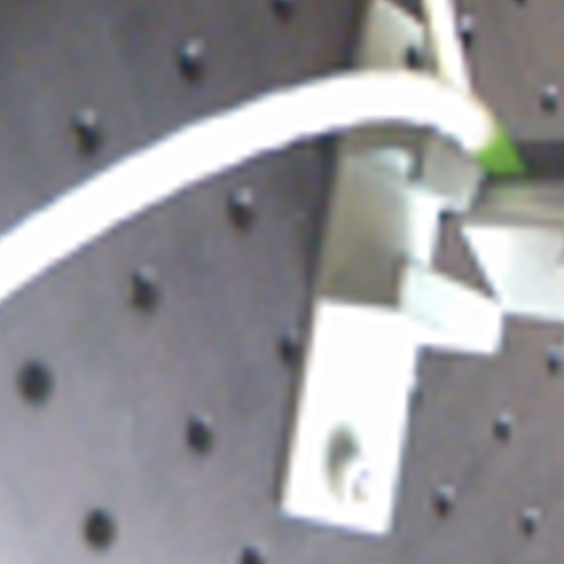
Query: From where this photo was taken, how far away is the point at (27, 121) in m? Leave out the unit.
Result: 0.141
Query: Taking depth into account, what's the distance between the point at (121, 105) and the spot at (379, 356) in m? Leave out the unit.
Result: 0.071
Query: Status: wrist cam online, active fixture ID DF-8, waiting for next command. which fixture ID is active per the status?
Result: DF-8
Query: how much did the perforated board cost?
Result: I can't tell the board's price from a photo.
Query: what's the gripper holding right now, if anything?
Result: No gripper visible in frame
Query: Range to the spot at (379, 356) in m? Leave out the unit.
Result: 0.182
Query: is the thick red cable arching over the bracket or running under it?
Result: Over it, but it's white, not red
